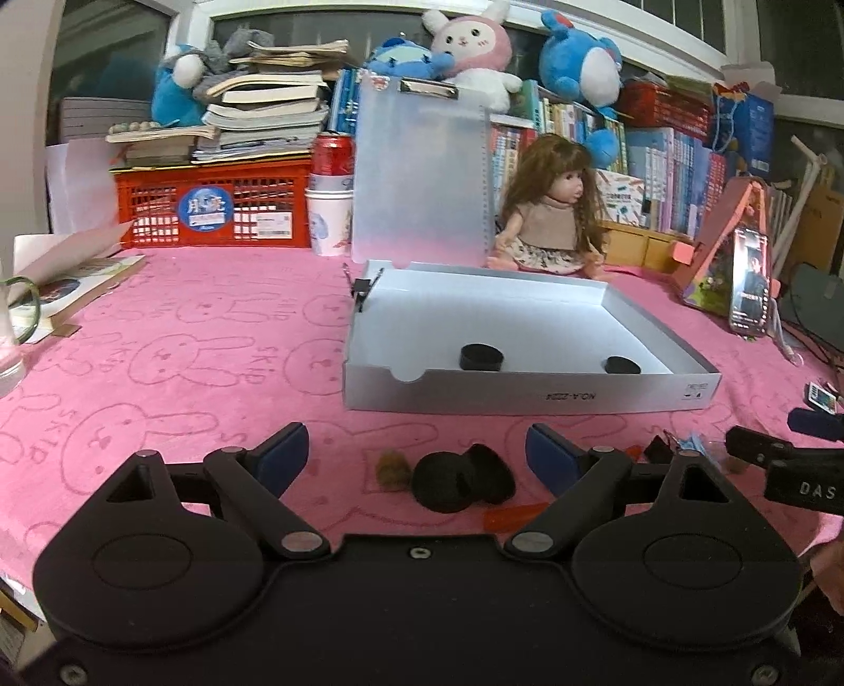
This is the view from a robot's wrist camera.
1. If the arm must stay on the far side of the black binder clip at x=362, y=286 from the seated long-haired doll, which side of the black binder clip should it be on, right or left?
Left.
2. If I add a logo on one half, which half keeps it off the seated long-haired doll, left or right?
Left.
3. Which wording, farther from or closer to, turns 'the black binder clip is ___ the lens than the seated long-haired doll' into a correct statement?
Closer to.
4. If the seated long-haired doll were put where the black binder clip is and the black binder clip where the seated long-haired doll is, would the black binder clip be moving toward the camera?
No.
